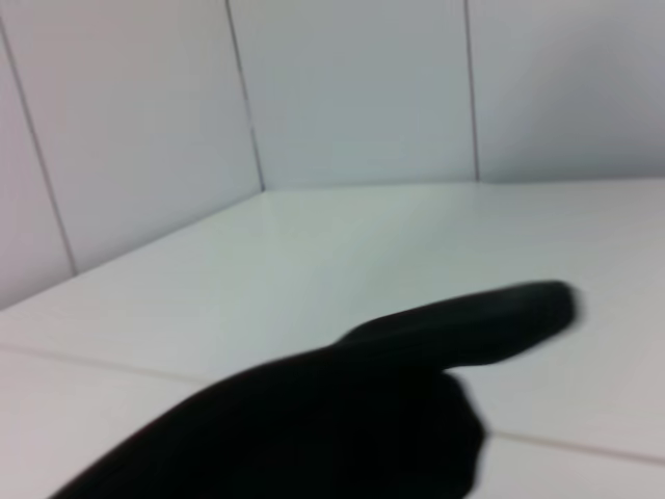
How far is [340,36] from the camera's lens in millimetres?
965

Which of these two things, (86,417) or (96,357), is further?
(96,357)

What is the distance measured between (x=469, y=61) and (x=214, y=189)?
17.62 inches

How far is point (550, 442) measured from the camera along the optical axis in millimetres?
346

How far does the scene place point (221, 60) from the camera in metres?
1.032

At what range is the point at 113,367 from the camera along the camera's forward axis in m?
0.541

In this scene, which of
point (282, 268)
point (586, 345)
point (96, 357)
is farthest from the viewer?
point (282, 268)

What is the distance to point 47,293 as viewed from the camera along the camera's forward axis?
2.553ft

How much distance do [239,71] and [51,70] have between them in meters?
0.339

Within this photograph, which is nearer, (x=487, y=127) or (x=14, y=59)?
(x=14, y=59)

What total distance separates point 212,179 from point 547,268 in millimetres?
615

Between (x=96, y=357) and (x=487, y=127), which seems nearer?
(x=96, y=357)

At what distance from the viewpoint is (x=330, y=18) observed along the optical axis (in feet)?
3.154

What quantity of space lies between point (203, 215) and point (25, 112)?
1.034ft

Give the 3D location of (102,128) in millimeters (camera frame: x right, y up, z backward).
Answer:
(-322, 167, -863)

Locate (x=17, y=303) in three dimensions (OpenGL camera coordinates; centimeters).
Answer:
(-39.7, -6.4, -78.3)

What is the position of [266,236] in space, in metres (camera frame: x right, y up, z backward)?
(-0.100, 0.020, -0.864)

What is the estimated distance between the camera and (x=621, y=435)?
343 mm

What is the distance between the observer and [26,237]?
786 millimetres

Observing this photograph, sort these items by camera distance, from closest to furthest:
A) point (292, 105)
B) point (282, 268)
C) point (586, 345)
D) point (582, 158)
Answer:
point (586, 345) < point (282, 268) < point (582, 158) < point (292, 105)

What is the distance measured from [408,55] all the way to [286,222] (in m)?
0.303

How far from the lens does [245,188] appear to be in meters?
1.099

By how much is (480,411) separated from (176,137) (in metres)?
0.722
